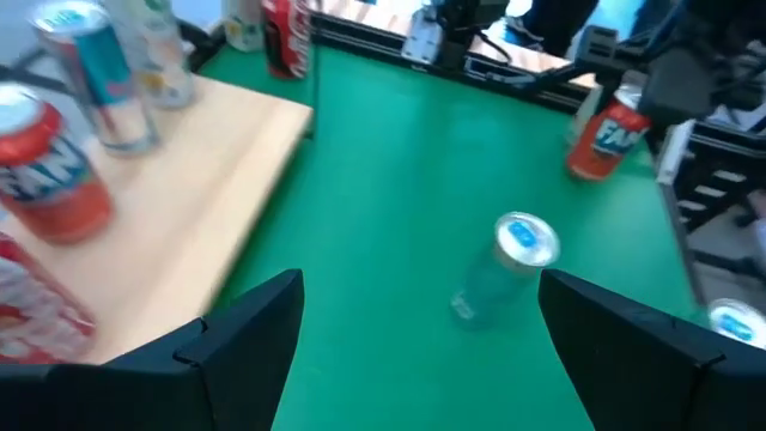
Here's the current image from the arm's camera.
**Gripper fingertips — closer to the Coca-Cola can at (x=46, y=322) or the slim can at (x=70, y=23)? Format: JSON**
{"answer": "Coca-Cola can"}

